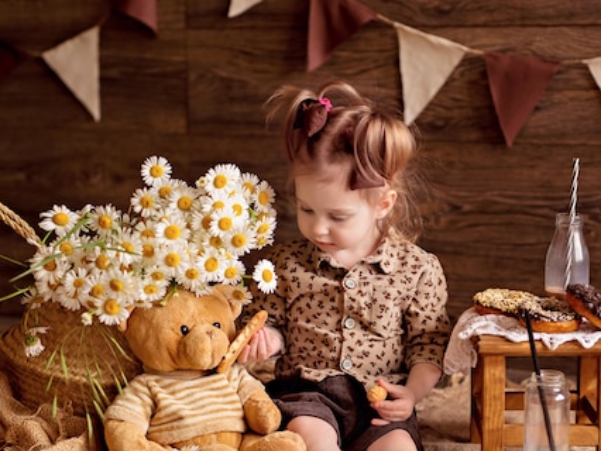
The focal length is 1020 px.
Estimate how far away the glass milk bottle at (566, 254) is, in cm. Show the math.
Endpoints: (563, 212), (563, 295)
Physical size ≈ 15.4 cm
Apparent size = 295 − 212 = 83 px
Depth = focal length × physical size / apparent size = 1020 × 15.4 / 83 = 189.3 cm
